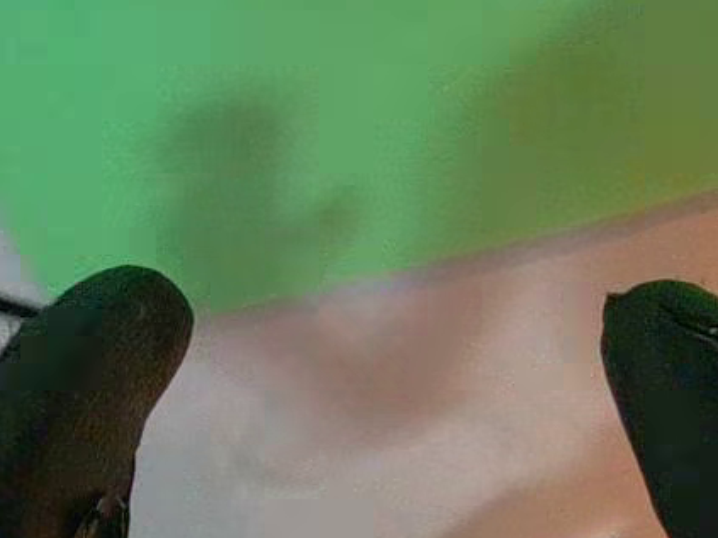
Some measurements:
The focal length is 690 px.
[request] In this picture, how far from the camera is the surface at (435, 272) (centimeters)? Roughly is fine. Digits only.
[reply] 43
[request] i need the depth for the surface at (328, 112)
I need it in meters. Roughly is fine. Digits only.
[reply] 0.35
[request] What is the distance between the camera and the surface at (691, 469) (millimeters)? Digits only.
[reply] 78
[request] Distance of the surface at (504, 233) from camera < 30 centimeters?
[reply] No
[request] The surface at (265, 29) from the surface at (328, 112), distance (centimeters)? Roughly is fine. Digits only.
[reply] 5
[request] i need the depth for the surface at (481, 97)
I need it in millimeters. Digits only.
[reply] 358
